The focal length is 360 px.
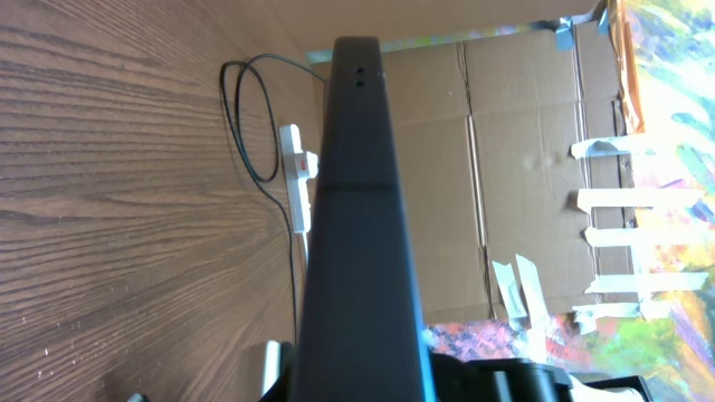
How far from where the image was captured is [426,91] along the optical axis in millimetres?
1055

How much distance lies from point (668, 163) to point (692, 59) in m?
0.285

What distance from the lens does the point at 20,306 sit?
18.6 centimetres

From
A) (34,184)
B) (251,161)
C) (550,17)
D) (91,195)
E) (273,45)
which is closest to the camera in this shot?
(34,184)

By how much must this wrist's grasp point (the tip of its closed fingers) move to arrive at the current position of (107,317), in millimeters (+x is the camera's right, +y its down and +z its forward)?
(-166, 44, 144)

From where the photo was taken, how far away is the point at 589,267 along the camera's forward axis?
41.40 inches

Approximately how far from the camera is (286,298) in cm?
60.4

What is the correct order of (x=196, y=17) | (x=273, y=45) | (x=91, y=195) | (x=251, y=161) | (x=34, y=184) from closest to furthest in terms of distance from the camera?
1. (x=34, y=184)
2. (x=91, y=195)
3. (x=196, y=17)
4. (x=251, y=161)
5. (x=273, y=45)

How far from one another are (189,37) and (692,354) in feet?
4.794

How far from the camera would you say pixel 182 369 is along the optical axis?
0.311 metres

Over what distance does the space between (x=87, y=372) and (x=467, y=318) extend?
102.9cm

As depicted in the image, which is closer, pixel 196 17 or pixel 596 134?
pixel 196 17

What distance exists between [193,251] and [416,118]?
83.7 cm

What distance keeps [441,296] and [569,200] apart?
462 mm

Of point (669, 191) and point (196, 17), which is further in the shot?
point (669, 191)

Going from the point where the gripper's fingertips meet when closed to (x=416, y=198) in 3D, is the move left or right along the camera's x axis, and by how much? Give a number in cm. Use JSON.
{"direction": "right", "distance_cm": 17.2}

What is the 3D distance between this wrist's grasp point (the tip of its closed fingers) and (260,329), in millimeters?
433

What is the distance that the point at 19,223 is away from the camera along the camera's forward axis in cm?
19.0

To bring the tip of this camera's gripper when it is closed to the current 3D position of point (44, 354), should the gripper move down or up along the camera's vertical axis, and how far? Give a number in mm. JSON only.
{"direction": "down", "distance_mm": 49}

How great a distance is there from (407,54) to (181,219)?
901 mm

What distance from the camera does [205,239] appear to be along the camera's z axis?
0.372 meters

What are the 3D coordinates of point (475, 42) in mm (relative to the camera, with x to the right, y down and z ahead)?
(334, -453, 1032)

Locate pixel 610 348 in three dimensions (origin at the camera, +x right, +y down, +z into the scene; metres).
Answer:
(0.746, 0.436, 1.062)

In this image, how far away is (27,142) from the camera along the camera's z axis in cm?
19.9

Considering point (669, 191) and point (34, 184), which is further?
point (669, 191)

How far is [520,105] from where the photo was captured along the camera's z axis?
1.034m

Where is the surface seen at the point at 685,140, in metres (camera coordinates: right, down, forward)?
(0.916, -0.172, 1.006)
